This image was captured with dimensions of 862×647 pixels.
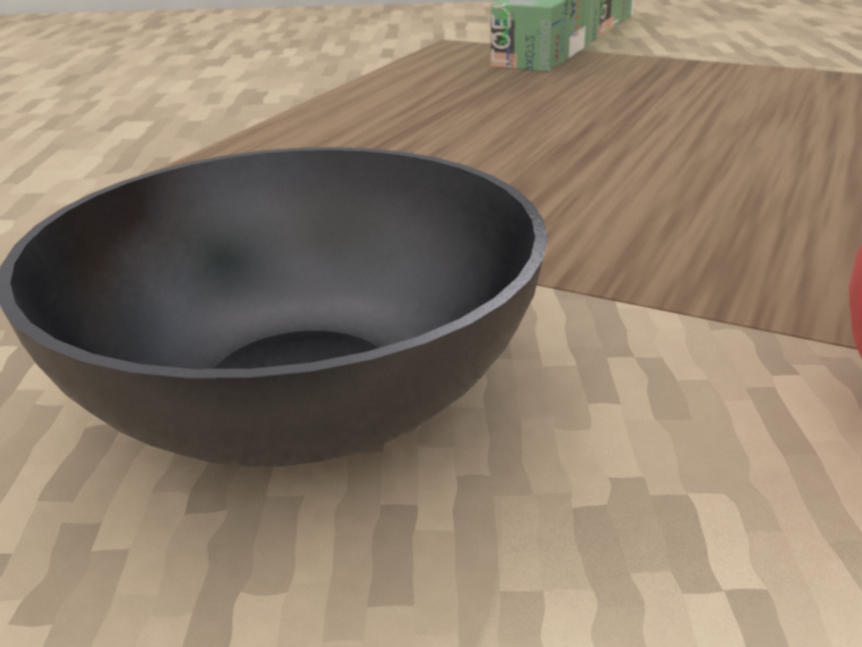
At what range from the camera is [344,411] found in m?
0.17

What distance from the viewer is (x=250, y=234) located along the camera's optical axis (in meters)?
0.28

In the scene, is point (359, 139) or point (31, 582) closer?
point (31, 582)

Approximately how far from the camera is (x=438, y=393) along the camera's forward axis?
0.19 m

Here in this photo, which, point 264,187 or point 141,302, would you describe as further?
point 264,187

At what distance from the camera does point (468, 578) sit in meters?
0.18

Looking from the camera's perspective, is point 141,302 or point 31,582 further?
point 141,302

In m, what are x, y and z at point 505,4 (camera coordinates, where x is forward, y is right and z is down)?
(0.541, 0.047, -0.202)

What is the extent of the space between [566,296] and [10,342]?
181mm

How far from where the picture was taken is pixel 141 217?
25.9cm

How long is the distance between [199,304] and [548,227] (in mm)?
141

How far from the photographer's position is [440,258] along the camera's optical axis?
0.868 ft

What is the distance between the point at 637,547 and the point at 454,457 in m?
0.05

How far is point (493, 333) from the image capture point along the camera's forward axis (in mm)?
187

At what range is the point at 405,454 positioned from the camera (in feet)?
0.71

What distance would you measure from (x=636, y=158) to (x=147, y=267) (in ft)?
0.79

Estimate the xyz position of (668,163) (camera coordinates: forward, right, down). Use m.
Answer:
(0.396, 0.110, -0.074)
